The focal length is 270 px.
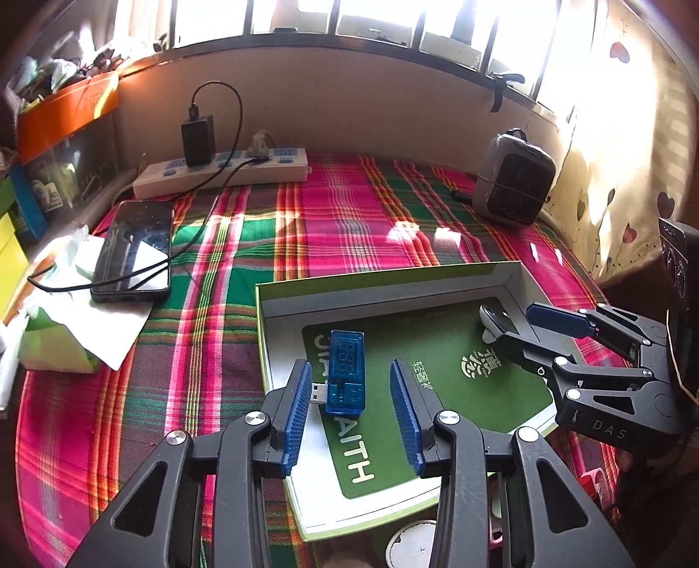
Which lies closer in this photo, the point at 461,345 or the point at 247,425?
the point at 247,425

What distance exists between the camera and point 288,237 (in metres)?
0.25

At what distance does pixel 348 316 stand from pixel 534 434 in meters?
0.15

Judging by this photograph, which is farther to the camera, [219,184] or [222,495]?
[219,184]

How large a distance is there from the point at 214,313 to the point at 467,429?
179 mm

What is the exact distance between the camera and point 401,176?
40.2 cm

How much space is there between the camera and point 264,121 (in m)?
0.37

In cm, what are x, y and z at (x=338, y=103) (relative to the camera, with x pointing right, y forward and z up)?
(-1.7, 36.5, 32.2)

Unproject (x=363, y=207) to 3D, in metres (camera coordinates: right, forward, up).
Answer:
(0.018, 0.315, 0.109)

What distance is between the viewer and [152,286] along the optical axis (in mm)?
175

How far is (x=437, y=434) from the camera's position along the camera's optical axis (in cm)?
7.4

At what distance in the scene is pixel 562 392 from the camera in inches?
3.78

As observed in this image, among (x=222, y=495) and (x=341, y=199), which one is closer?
(x=222, y=495)

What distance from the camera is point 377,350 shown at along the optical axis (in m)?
0.18

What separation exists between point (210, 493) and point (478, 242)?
0.35 m

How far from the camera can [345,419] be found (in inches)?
5.89

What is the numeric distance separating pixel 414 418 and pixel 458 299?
169mm
